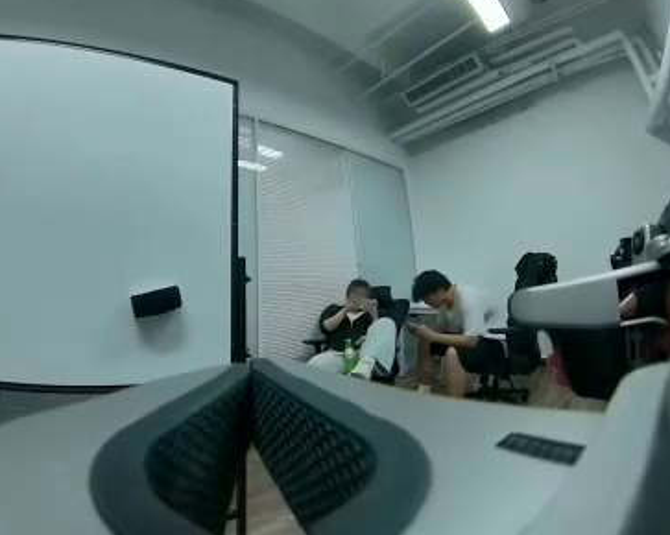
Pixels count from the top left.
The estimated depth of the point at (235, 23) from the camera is 6.0 feet.
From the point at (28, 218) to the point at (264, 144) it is 6.2 feet.
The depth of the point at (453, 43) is 8.0 feet.
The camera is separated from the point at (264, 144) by 6.6 feet.
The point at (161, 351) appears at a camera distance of 1.8 feet.
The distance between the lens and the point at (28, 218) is 1.1 feet.
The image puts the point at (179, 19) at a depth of 4.7 feet.
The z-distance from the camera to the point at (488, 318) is 6.4 feet.
